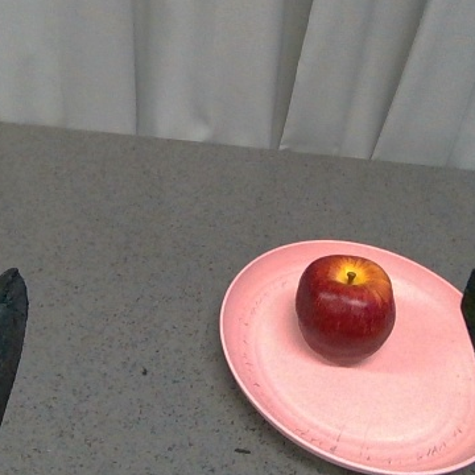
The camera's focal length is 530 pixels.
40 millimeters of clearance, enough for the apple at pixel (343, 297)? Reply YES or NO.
NO.
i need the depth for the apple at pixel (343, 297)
Roughly 39.3 centimeters.
